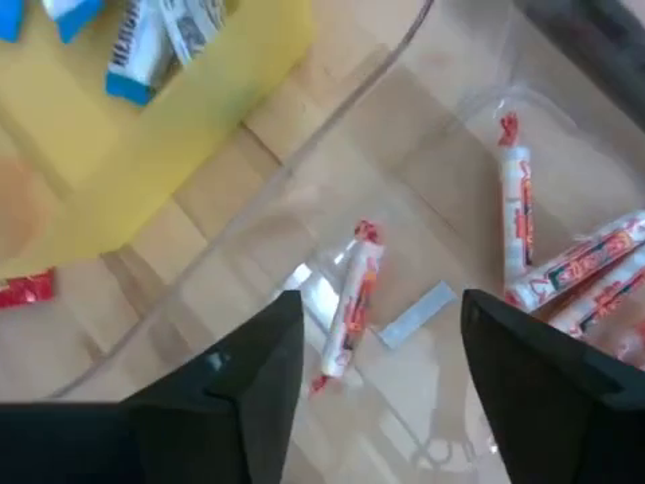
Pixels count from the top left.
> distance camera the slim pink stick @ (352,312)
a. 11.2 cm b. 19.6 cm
b.
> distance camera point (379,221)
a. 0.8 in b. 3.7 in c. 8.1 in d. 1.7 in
c.
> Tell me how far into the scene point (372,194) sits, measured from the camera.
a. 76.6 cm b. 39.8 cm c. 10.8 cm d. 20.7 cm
d.
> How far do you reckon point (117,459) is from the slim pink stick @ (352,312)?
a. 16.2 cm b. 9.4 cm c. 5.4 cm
a.
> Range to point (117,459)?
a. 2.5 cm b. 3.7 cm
b.
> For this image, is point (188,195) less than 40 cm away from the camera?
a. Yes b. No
a.
